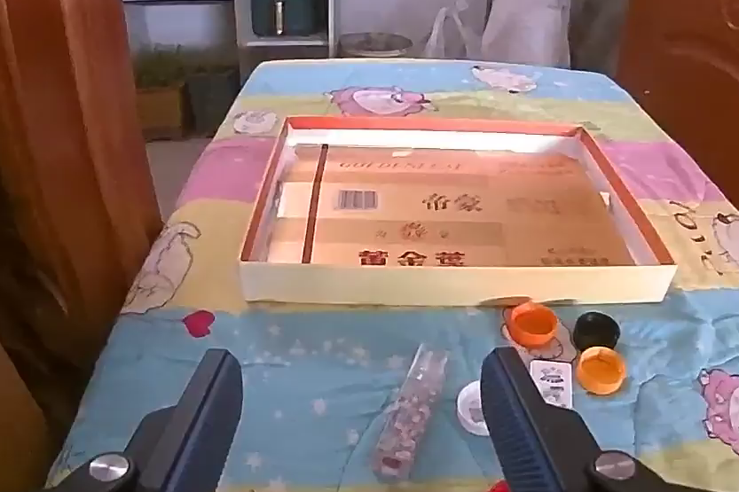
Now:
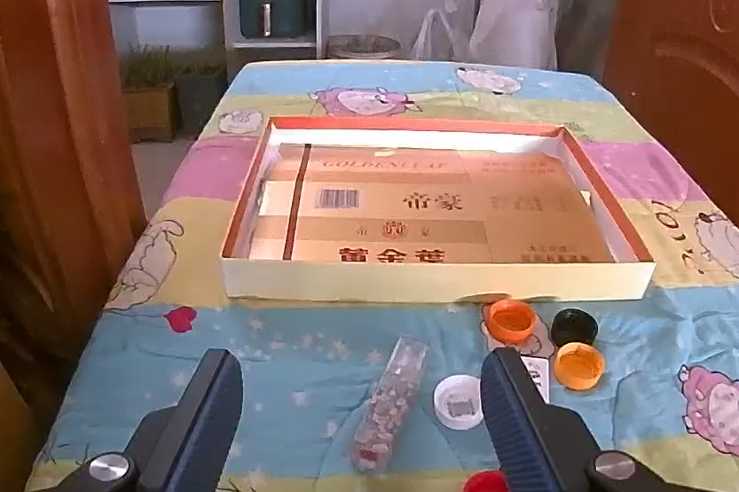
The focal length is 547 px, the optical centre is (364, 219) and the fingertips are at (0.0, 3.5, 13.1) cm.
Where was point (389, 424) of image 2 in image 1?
[412, 431]
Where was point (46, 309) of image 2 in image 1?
[62, 317]
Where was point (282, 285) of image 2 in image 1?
[301, 289]
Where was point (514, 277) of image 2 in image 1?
[534, 280]
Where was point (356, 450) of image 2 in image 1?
[378, 458]
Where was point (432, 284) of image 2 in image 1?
[452, 287]
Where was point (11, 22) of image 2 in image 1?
[23, 24]
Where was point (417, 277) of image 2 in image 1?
[437, 281]
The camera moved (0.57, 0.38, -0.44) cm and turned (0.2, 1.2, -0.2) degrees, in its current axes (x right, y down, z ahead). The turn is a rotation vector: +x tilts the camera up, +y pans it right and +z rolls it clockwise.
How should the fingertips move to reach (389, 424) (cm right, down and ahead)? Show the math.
Same point in image 1: (412, 431)
Lens distortion: too large to triangulate
Depth by eye ≈ 26.0 cm
Right of the camera ≈ 1.3 cm
Down from the camera ≈ 10.3 cm
From the fingertips = (right, down, depth) - fingertips = (1.3, 10.3, 26.0) - (0.0, 3.5, 13.1) = (1.3, 6.8, 12.9) cm
Between the fingers? no
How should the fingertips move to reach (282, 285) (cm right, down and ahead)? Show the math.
Same point in image 1: (301, 289)
Lens distortion: small
With the camera's turn undone = (301, 289) rotated by (-0.2, -1.2, 0.2) degrees = (289, 291)
Disparity in x = 289 - 282 = 7 px, too small to triangulate
Depth by eye ≈ 34.8 cm
Right of the camera = (x - centre x) × depth / focal length = (282 - 364) × 34.8 / 547 = -5.2 cm
Down from the camera = (y - centre y) × depth / focal length = (285 - 219) × 34.8 / 547 = 4.2 cm
From the fingertips = (right, down, depth) - fingertips = (-5.2, 4.2, 34.8) - (0.0, 3.5, 13.1) = (-5.2, 0.7, 21.7) cm
Between the fingers? no
